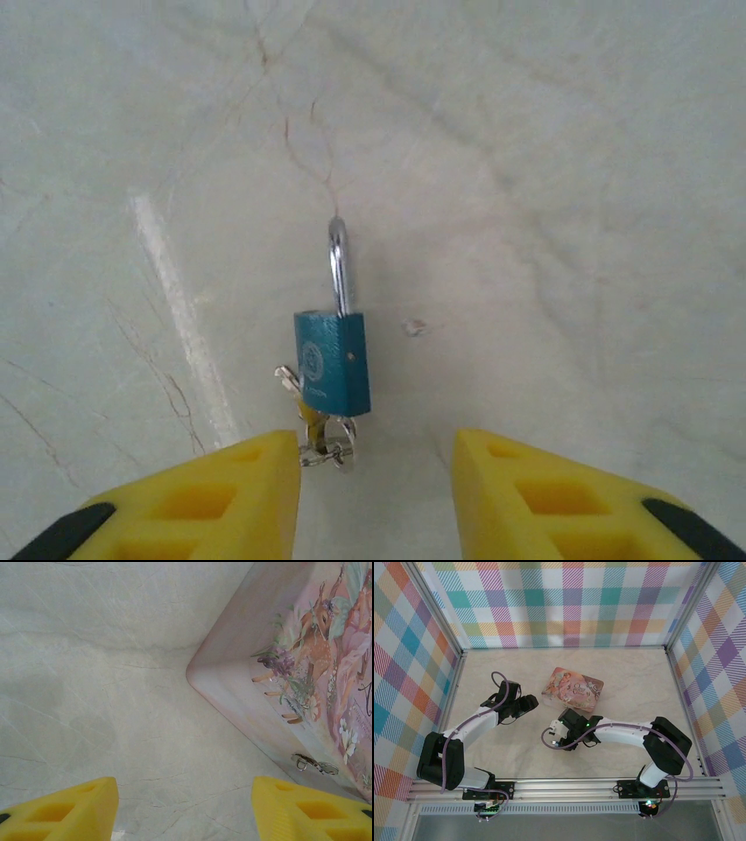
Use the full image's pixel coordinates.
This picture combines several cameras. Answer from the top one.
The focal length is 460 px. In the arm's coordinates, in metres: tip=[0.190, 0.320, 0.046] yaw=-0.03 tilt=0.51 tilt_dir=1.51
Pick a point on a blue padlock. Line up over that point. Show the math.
Blue padlock: pixel (333, 361)
Going straight down, the gripper lands at: (372, 413)
Gap right in the picture ≈ -0.010 m
Gap up in the picture ≈ 0.017 m
Picture right, in the arm's axes = (cos(yaw), sin(yaw)) = (cos(-0.03), sin(-0.03)) = (1.000, -0.030)
Picture up, in the arm's axes = (-sin(yaw), cos(yaw)) = (0.030, 1.000)
Move = gap right × picture right + gap up × picture up = -0.010 × (1.000, -0.030) + 0.017 × (0.030, 1.000) = (-0.009, 0.017) m
Goal = tip + move = (0.190, 0.320) + (-0.009, 0.017) = (0.181, 0.337) m
Distance to move = √((-0.009)² + 0.017²) = 0.019 m
Lined up to begin with (within 0.02 m)? 0.019 < 0.02, so yes
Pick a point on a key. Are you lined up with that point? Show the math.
Key: pixel (308, 417)
Going straight down, the gripper lands at: (372, 413)
Gap right in the picture ≈ -0.017 m
Gap up in the picture ≈ 0.000 m
Picture right, in the arm's axes = (cos(yaw), sin(yaw)) = (cos(-0.03), sin(-0.03)) = (1.000, -0.030)
Picture up, in the arm's axes = (-sin(yaw), cos(yaw)) = (0.030, 1.000)
Move = gap right × picture right + gap up × picture up = -0.017 × (1.000, -0.030) + 0.000 × (0.030, 1.000) = (-0.017, 0.001) m
Goal = tip + move = (0.190, 0.320) + (-0.017, 0.001) = (0.173, 0.321) m
Distance to move = √((-0.017)² + 0.001²) = 0.017 m
Lined up (within 0.02 m)? 0.017 < 0.02, so yes
